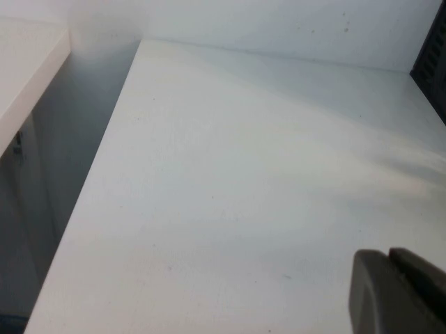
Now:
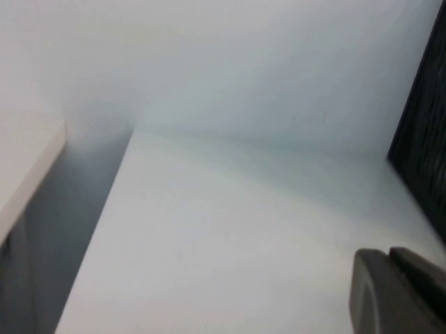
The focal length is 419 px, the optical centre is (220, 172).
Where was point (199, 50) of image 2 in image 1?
out of view
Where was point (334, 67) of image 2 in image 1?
out of view
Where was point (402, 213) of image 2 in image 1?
[430, 122]
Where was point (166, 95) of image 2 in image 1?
out of view
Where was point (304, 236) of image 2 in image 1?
[325, 142]
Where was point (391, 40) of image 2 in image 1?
out of view
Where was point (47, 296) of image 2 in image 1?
[65, 198]
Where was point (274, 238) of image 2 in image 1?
[294, 143]
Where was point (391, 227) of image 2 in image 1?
[418, 137]
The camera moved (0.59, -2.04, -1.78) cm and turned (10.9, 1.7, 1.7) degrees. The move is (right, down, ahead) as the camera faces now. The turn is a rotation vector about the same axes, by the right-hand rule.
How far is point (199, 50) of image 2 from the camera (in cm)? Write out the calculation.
Match in image 1: out of view, so can't triangulate
Depth by eye ≈ 54.7 cm
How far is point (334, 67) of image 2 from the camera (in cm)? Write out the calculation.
Match in image 1: out of view, so can't triangulate
Depth by eye ≈ 56.9 cm
